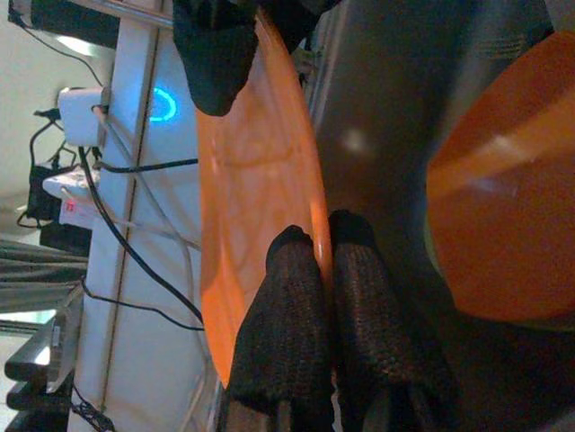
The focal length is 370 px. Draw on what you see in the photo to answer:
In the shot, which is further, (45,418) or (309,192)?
(45,418)

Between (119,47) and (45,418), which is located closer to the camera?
(119,47)

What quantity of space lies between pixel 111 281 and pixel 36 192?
16.6cm

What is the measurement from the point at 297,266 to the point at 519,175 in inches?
11.64

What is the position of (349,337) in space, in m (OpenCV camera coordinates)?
(0.010, 0.021, 0.063)

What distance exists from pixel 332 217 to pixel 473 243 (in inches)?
10.33

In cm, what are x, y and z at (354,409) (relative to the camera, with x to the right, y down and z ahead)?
(1.1, 3.2, 6.0)

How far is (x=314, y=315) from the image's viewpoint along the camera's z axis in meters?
0.064

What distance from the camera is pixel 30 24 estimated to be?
1.631 ft

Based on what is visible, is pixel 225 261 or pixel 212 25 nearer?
pixel 212 25

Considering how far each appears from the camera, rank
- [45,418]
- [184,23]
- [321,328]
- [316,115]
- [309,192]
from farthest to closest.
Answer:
[45,418]
[316,115]
[184,23]
[309,192]
[321,328]

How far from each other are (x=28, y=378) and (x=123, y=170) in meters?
0.392

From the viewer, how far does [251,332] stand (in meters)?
0.065

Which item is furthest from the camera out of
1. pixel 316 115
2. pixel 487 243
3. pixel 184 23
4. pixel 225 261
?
pixel 316 115

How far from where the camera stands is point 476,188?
0.325 metres

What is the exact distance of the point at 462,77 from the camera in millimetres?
416

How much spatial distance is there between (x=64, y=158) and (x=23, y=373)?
32.8cm

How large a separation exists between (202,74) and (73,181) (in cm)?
43.6

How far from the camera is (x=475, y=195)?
324 millimetres

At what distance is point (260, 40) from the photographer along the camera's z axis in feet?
0.401

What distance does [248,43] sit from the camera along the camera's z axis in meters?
0.111

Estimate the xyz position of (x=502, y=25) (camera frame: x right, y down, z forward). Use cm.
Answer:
(23.2, -21.2, 39.2)

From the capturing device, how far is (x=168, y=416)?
0.547 meters
